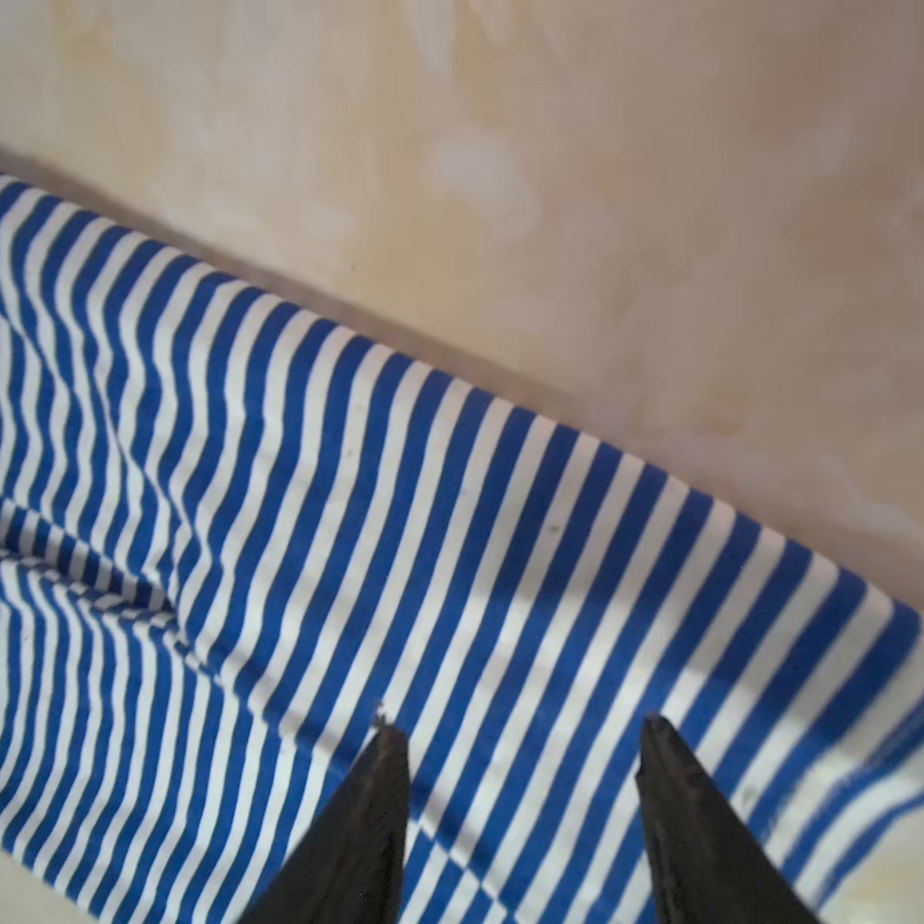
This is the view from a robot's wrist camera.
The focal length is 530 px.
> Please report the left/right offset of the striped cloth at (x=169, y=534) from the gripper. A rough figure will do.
left: 10cm
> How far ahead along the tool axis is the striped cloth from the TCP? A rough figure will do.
6cm
